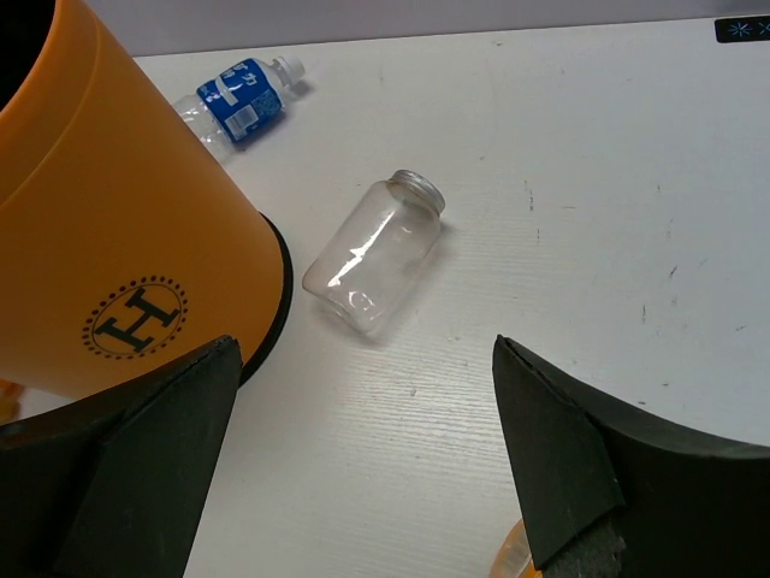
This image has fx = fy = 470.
- Which way must the blue tag located at (238, 96) move, left or right in the image, to line up with the gripper?
= right
- State whether the small bottle located at (365, 270) lies to the right or left of the blue tag located at (238, 96) as seen in the image.
= right
- Toward the blue tag located at (238, 96), does the small bottle located at (365, 270) need to move up or down in the image?
= up
